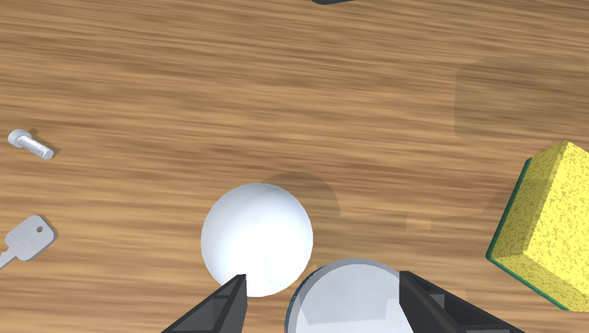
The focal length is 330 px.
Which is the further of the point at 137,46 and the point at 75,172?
the point at 137,46

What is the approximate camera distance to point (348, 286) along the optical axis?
0.192m

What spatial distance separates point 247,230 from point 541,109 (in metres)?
0.294

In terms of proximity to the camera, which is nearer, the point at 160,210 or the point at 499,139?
the point at 160,210

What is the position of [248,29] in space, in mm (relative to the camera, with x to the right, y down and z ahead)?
(-42, -125, 298)

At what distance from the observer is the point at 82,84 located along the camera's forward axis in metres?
0.261

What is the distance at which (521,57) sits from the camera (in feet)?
1.044

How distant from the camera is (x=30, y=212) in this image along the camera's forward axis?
0.222 meters

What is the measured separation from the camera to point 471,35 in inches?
12.71

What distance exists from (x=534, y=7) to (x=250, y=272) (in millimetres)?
398

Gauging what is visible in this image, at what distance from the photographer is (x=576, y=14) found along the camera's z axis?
349 millimetres

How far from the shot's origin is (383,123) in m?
0.276

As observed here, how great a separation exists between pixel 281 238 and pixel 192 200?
9.6cm

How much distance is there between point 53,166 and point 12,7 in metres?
0.160

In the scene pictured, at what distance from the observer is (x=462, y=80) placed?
0.987ft

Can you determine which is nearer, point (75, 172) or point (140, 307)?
point (140, 307)

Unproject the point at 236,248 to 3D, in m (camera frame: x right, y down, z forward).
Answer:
(-0.029, 0.042, 0.166)

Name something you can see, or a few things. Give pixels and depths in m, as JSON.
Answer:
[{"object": "key", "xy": [28, 240], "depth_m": 0.213}, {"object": "ball", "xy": [257, 238], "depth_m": 0.166}, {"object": "sponge", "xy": [549, 227], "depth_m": 0.213}, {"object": "can", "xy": [348, 300], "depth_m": 0.189}, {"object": "bolt", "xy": [29, 143], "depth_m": 0.230}]
